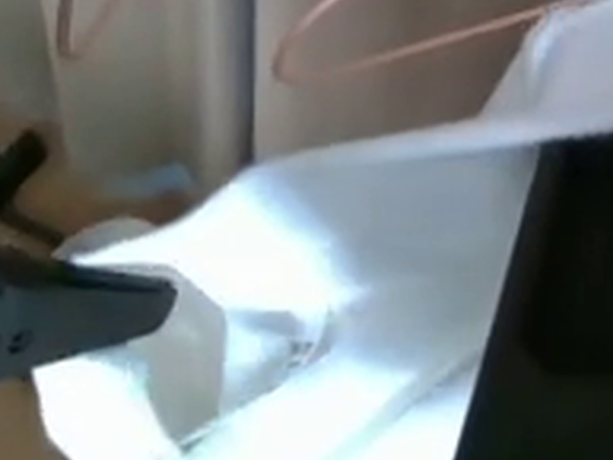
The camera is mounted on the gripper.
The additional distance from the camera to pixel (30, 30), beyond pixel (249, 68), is 0.239 meters.
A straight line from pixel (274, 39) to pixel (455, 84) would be 0.183 meters long.
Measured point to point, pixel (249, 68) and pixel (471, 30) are 0.309 meters apart.
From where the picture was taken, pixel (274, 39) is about 1.036 meters away.
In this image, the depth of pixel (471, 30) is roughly 0.926 meters.
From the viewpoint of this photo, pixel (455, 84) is 1.035 meters away.
